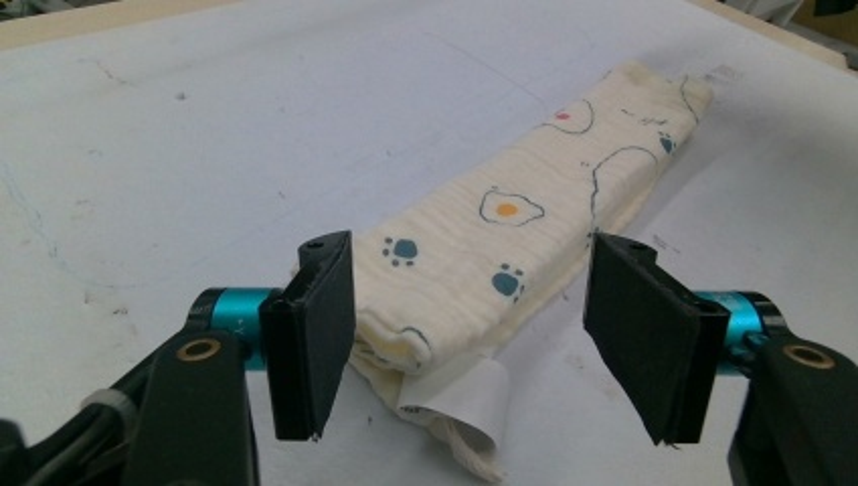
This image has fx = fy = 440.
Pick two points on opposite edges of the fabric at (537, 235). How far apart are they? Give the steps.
Actual size ≈ 7.3 cm
Edge pixels: (488, 161), (568, 283)
Size in pixels = √((568 - 488)² + (283 - 161)²) = 146 px
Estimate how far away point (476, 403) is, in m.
0.15
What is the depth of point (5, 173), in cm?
20.4
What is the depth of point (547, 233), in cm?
19.3
